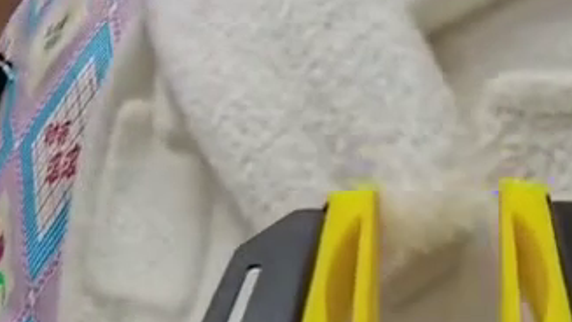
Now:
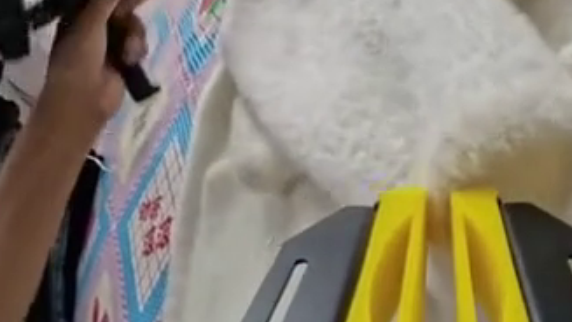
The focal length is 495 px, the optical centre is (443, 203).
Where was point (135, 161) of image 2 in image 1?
[45, 77]
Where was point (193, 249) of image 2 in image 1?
[100, 189]
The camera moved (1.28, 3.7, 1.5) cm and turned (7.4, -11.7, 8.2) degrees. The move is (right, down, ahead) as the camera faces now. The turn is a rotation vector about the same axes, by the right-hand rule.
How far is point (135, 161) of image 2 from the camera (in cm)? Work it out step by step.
In image 1: (45, 77)
Lens distortion: too large to triangulate
Depth by eye ≈ 72.6 cm
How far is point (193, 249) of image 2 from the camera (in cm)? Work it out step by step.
In image 1: (100, 189)
Lens distortion: too large to triangulate
Depth by eye ≈ 42.8 cm
